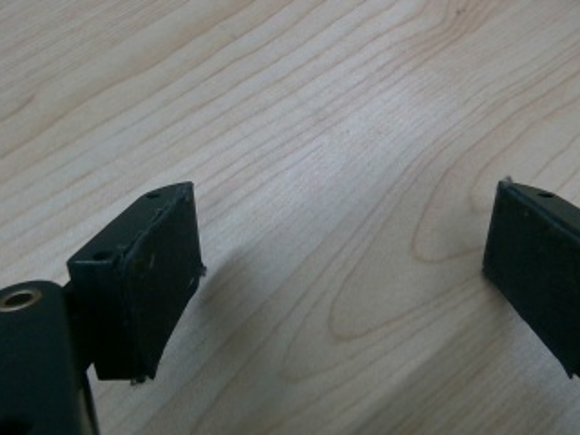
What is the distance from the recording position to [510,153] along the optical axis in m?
0.12

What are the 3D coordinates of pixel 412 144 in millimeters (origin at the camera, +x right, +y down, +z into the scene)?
(41, -25, 129)

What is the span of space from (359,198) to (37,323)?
0.294 feet

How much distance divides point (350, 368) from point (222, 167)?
76 millimetres

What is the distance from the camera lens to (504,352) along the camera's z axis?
10.4cm

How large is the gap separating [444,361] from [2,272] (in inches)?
5.43

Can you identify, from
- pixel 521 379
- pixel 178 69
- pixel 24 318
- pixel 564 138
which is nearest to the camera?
pixel 24 318

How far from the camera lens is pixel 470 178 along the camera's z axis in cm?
12.2

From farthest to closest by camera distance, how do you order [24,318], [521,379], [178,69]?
[178,69] > [521,379] > [24,318]

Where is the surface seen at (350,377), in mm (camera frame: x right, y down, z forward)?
(17, 44, 106)

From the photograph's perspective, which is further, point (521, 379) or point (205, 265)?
point (205, 265)

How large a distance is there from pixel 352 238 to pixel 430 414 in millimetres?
52

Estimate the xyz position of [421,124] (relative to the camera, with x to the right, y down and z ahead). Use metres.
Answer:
(0.045, -0.032, 0.132)

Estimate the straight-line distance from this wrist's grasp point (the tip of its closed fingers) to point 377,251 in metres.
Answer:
0.01

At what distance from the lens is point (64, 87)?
0.16m

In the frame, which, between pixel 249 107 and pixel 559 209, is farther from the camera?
pixel 249 107

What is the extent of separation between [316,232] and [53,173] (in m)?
0.10

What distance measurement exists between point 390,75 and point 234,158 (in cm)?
6.4

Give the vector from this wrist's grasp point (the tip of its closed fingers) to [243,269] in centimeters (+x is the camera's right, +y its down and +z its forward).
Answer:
(-3.1, 0.8, 0.9)

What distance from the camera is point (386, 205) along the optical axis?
0.402 ft

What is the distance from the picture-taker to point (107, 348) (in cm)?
7.4

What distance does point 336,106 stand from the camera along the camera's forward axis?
5.45 inches

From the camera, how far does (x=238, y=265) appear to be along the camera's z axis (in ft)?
0.40

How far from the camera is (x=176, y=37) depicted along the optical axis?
0.516 ft

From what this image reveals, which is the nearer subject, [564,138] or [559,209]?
[559,209]

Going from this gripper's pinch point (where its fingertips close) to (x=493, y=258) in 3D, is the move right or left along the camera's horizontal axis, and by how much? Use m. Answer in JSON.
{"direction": "right", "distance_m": 0.037}

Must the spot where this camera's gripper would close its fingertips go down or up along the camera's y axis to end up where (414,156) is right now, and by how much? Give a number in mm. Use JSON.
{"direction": "up", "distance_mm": 28}
